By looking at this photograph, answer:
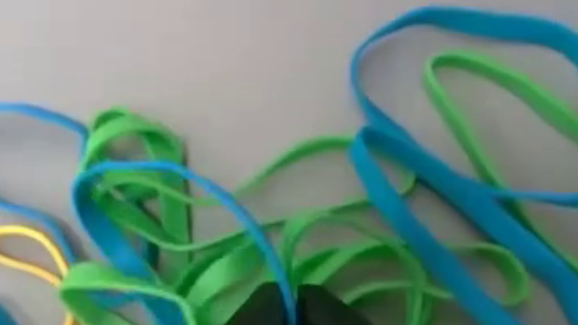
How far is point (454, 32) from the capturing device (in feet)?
0.48

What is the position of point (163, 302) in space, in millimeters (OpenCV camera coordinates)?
(-29, 33, 120)

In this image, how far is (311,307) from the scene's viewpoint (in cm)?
9.1

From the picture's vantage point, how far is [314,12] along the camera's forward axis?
15.0 centimetres

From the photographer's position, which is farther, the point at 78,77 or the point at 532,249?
the point at 78,77

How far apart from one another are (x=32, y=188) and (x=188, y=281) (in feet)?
0.17

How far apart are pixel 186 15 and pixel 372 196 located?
7.2 cm

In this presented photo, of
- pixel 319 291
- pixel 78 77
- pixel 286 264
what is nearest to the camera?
pixel 319 291

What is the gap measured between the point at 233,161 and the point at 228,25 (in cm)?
3.8

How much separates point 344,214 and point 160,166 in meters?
0.05

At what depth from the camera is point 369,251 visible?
0.12 metres

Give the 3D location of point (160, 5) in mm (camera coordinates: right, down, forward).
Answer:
(-36, -44, 152)

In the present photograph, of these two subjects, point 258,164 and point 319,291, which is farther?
point 258,164

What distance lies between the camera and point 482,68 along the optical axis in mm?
143

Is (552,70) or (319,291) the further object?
(552,70)

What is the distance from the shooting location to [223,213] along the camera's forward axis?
134 mm

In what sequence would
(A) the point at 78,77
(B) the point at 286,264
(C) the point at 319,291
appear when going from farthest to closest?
(A) the point at 78,77 > (B) the point at 286,264 > (C) the point at 319,291

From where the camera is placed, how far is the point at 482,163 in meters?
0.14

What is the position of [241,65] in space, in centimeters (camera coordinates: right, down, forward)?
(-1.3, -2.6, 14.7)

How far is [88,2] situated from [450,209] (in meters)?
0.11

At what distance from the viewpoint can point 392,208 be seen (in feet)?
0.42

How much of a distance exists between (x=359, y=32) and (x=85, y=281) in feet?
0.31

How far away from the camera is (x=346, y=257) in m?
0.12
